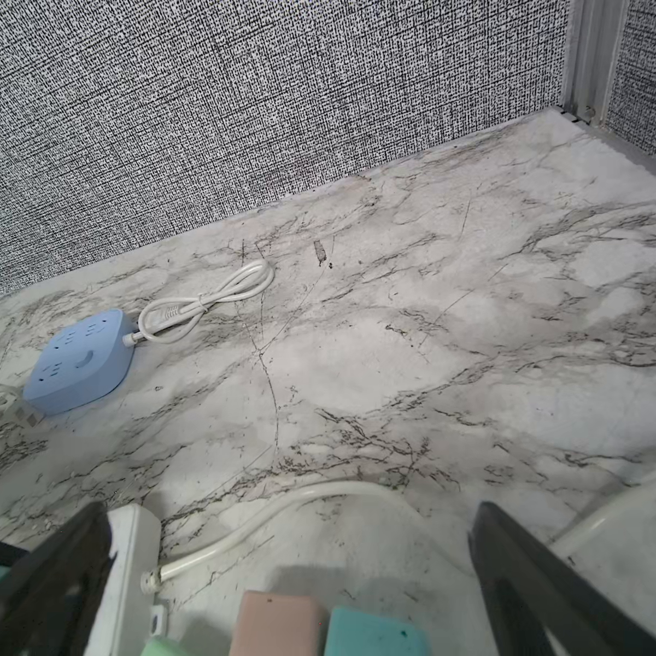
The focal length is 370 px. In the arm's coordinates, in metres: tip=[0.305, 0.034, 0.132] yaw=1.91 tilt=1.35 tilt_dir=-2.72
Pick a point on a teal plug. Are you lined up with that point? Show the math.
Teal plug: pixel (375, 632)
Going straight down, the gripper lands at: (377, 629)
Gap right in the image ≈ -0.001 m
Gap up in the image ≈ -0.001 m
Image right, in the arm's axes = (cos(yaw), sin(yaw)) = (cos(1.91), sin(1.91)) = (-0.333, 0.943)
Image up, in the arm's axes = (-sin(yaw), cos(yaw)) = (-0.943, -0.333)
Move = gap right × image right + gap up × image up = -0.001 × (-0.333, 0.943) + (-0.001) × (-0.943, -0.333) = (0.001, -0.001) m
New position = tip + move = (0.305, 0.034) + (0.001, -0.001) = (0.306, 0.033) m
Length of the move = √(0.001² + (-0.001)²) = 0.001 m
Lined up (within 0.02 m)? 0.001 < 0.02, so yes
